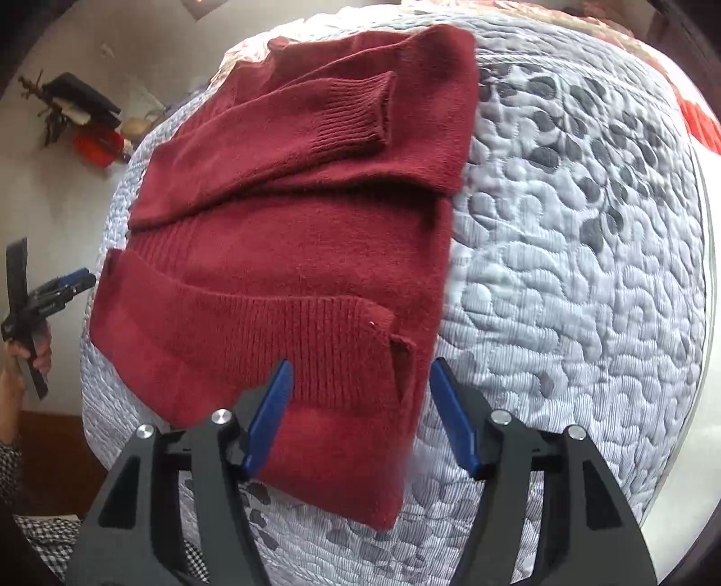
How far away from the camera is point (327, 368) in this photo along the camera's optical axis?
6.57 inches

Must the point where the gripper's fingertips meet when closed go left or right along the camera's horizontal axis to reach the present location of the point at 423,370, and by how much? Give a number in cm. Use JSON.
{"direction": "right", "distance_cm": 3.4}

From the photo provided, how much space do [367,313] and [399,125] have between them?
14.2 cm

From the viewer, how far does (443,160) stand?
156 mm

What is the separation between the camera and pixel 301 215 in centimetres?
21.0

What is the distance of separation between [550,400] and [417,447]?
0.091 metres

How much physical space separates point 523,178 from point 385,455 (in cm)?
19.8

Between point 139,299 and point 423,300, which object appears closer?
point 423,300

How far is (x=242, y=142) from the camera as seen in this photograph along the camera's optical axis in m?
0.247

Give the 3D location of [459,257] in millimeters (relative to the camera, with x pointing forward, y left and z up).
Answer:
(167, -62, 24)

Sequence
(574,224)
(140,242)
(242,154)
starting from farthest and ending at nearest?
(140,242)
(242,154)
(574,224)

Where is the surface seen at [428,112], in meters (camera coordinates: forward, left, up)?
(0.170, -0.049, 0.138)

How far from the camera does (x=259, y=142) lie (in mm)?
234

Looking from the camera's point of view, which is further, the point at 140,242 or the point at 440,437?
the point at 140,242

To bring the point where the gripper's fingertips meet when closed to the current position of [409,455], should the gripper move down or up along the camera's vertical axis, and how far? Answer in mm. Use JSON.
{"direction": "down", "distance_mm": 65}

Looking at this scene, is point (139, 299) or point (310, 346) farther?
point (139, 299)

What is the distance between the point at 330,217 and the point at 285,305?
0.238ft

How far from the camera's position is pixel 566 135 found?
0.137 m

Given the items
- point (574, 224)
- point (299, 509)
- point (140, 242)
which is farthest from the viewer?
point (140, 242)

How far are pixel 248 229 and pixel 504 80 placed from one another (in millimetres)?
259

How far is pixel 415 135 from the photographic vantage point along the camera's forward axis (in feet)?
0.569

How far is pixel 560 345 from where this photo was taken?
14.0cm

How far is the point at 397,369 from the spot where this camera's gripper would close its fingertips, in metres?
0.032

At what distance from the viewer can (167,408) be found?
0.204 meters

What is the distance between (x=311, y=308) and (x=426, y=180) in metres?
0.108

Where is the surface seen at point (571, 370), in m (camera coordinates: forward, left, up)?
(0.135, -0.133, -0.048)

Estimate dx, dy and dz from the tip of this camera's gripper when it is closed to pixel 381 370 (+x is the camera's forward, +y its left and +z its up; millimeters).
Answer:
(25, -9, -6)
